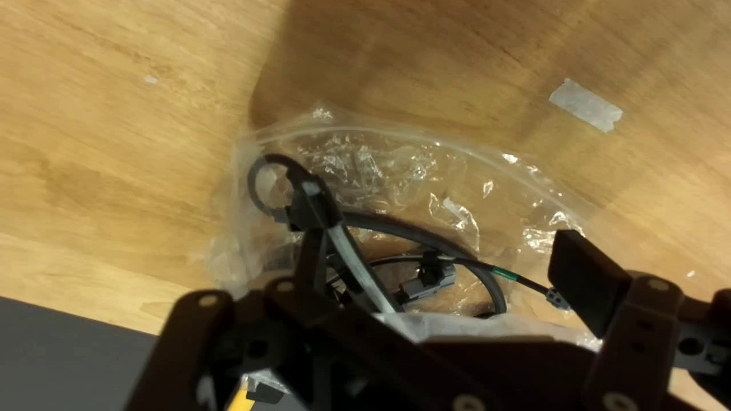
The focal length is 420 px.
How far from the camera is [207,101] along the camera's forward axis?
0.201 m

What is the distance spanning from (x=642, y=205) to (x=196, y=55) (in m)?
0.255

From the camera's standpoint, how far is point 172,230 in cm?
25.3

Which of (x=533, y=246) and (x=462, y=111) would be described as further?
(x=533, y=246)

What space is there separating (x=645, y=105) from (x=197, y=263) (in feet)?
0.880

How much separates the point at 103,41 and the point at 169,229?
4.36 inches

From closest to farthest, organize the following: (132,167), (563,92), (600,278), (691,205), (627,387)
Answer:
(627,387) < (600,278) < (563,92) < (132,167) < (691,205)

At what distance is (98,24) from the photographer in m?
0.178

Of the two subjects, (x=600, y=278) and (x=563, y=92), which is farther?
(x=563, y=92)

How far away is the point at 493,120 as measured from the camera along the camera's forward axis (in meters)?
0.211

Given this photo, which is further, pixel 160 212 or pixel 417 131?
pixel 160 212

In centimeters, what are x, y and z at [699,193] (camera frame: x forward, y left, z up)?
(24.2, -19.2, 0.8)

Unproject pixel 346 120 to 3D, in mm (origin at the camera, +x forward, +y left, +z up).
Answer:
(209, 10, 44)

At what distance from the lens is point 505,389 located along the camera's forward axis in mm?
81

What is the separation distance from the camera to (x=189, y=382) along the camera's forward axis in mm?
80

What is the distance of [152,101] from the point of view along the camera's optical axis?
200mm

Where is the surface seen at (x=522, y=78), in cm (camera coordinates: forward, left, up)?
(19.7, -7.3, 6.1)

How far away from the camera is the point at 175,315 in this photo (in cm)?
10.0

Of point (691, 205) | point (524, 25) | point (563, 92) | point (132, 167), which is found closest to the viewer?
point (524, 25)

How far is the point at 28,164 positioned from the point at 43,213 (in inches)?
1.36

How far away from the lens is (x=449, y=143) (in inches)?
8.62

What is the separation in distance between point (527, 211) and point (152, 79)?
0.693 feet

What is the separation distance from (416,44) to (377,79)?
23 mm
